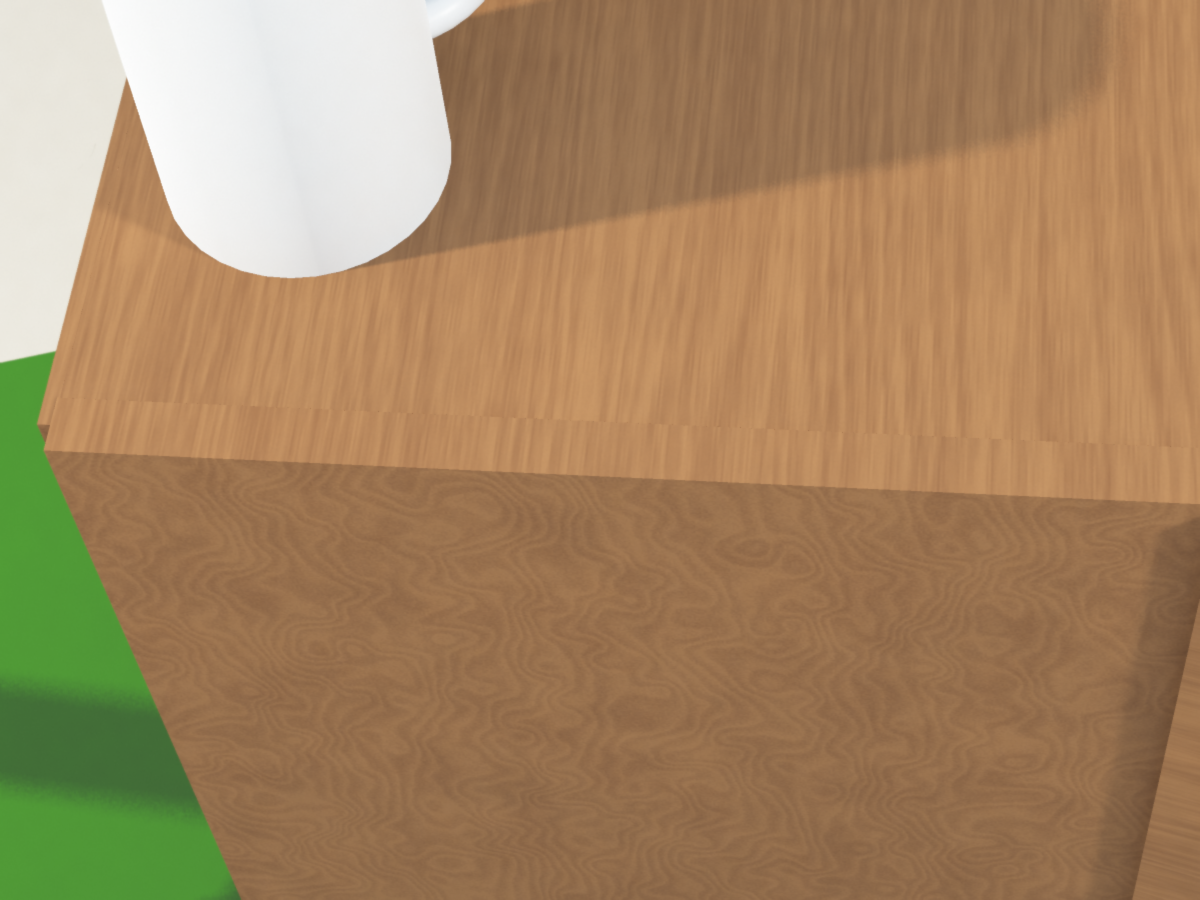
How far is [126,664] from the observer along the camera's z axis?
137.7 centimetres

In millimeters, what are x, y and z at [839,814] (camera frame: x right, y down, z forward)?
(69, 105, 778)

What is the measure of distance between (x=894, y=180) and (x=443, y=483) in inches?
5.48

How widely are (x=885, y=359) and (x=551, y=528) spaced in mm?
91

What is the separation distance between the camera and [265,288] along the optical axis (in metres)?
0.678

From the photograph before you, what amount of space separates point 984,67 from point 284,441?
0.206 meters

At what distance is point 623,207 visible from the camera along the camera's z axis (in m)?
0.684

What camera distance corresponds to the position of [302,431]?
2.141ft

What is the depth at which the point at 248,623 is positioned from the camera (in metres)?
0.718

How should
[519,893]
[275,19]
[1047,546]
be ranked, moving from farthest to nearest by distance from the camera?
[519,893] > [1047,546] > [275,19]

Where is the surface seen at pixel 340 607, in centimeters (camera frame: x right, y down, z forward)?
(-6.8, 4.1, 70.6)

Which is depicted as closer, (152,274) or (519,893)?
(152,274)

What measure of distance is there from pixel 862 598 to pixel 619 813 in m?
0.149

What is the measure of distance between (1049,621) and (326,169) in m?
0.210

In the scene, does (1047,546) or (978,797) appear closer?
(1047,546)

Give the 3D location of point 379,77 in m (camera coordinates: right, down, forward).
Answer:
(-0.052, -0.087, 0.635)

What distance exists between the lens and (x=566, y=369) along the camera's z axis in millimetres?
658

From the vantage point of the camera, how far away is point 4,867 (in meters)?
1.319

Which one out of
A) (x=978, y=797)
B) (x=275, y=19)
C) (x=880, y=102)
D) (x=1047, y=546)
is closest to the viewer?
(x=275, y=19)

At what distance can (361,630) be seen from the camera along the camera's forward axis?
0.715 meters

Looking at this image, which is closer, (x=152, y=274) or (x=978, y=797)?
(x=152, y=274)

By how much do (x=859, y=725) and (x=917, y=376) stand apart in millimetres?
123

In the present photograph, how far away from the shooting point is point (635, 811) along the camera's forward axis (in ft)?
2.592
